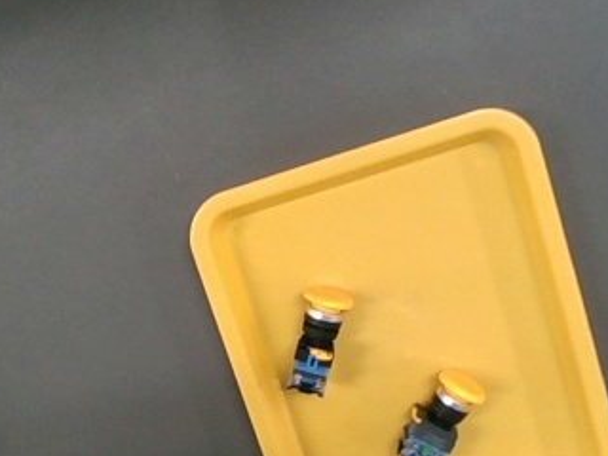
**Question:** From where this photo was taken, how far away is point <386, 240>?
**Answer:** 57.7 cm

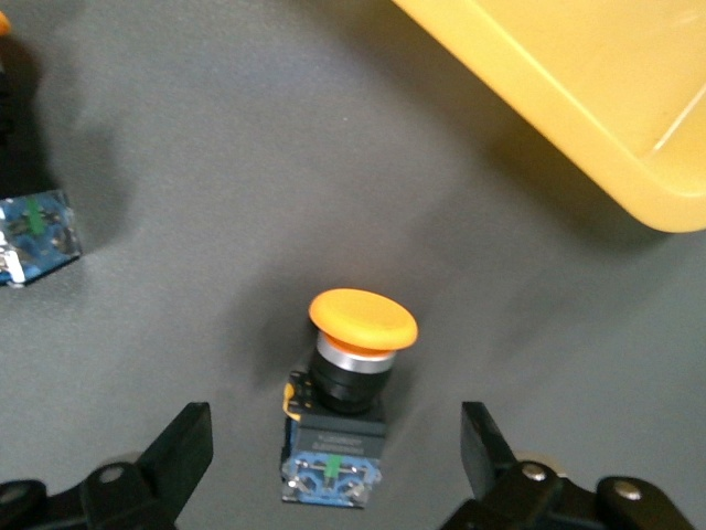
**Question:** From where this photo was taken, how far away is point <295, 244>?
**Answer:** 16.2 cm

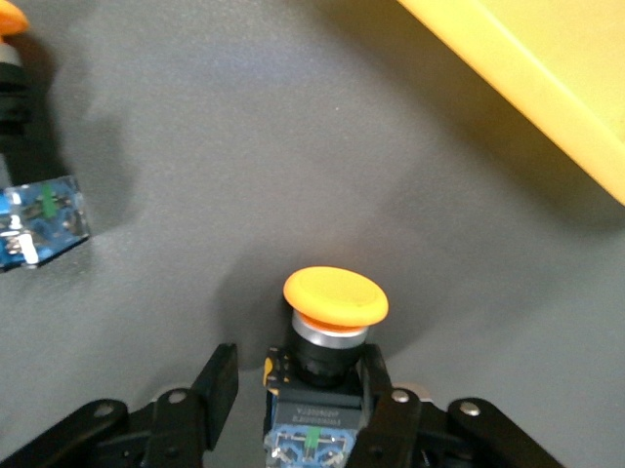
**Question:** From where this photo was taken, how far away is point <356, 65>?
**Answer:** 13.9 cm

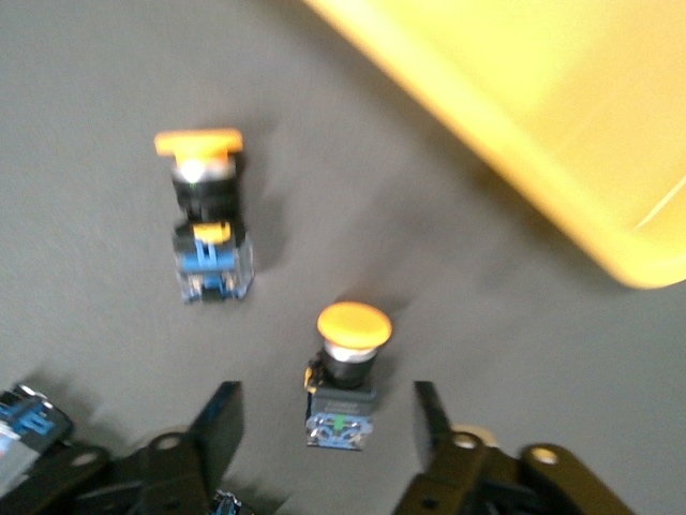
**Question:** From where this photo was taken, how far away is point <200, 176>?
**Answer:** 18.6 cm

